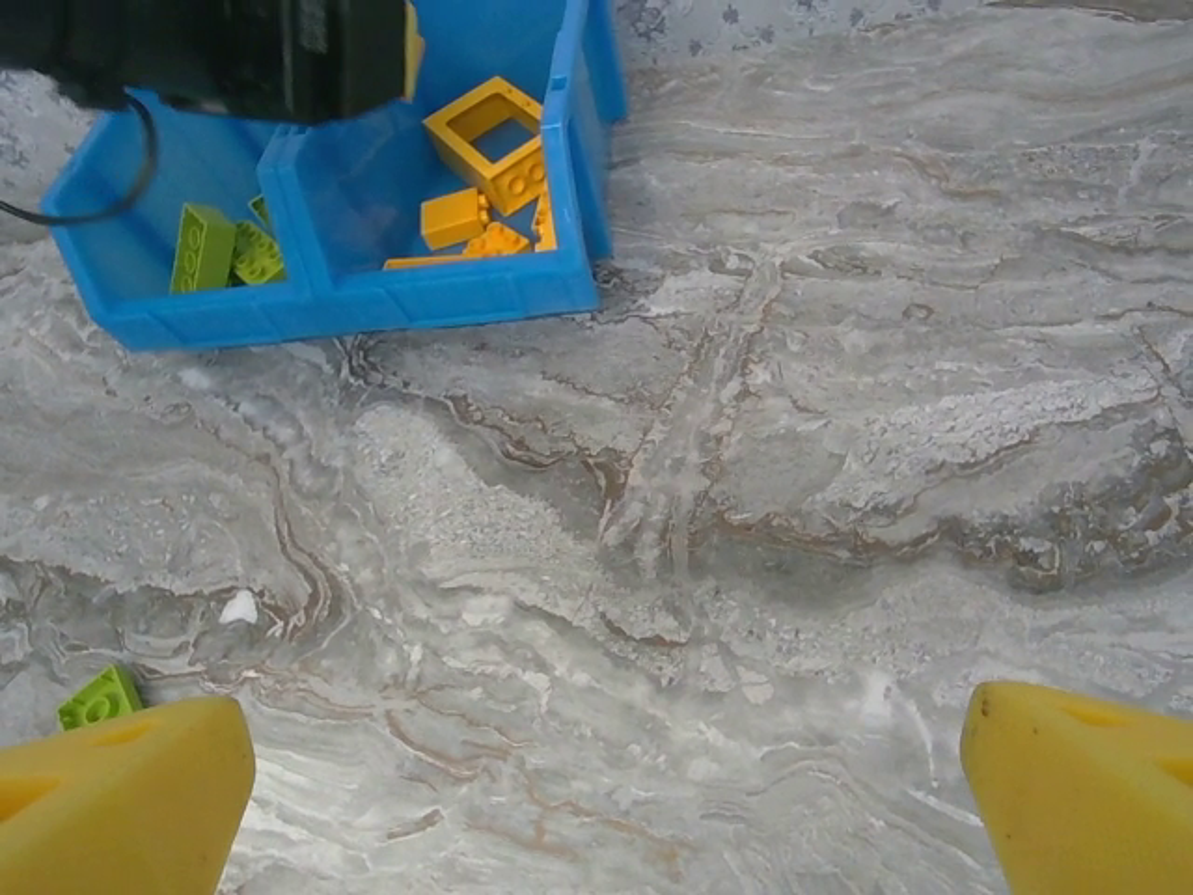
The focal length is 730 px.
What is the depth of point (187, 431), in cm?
44.3
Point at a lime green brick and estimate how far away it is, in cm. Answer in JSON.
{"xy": [258, 265], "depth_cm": 45.2}
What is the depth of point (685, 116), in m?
0.497
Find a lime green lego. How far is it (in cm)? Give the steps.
Position in the image: (109, 698)
Endpoints: (58, 715), (133, 685)
Size in the image = √((133 - 58)² + (715 - 685)²) = 81 px
Physical size ≈ 4.0 cm
Depth = focal length · physical size / size in the image = 730 · 4.0 / 81 = 36.0 cm
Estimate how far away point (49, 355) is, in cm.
51.6
